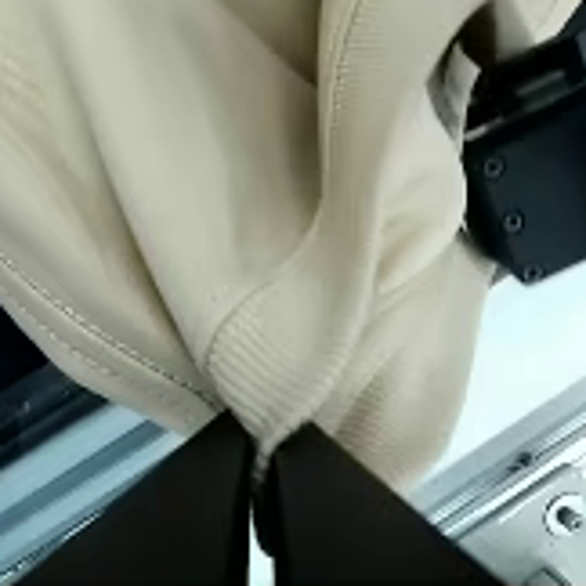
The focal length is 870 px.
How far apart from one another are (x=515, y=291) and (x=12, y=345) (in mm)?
190

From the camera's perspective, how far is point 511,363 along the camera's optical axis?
34.8 centimetres

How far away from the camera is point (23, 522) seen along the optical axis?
0.316 metres

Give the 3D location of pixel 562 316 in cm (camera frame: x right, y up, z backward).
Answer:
(10.6, -0.9, -34.8)

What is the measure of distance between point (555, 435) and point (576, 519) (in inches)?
1.29

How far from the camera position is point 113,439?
12.51 inches

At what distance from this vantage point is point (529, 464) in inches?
13.80

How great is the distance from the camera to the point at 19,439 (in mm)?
310

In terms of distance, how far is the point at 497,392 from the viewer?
34.9 centimetres

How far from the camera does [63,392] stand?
0.310m

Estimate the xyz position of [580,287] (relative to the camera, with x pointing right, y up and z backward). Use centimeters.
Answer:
(11.2, 0.2, -34.7)

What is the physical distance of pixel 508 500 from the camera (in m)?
0.346

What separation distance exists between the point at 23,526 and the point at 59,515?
0.014 metres

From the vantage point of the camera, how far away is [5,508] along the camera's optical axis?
1.029 ft

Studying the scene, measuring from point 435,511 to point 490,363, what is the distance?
64 millimetres

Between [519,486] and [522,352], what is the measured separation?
0.173 ft

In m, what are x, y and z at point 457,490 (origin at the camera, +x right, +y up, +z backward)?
(0.066, -0.079, -0.353)
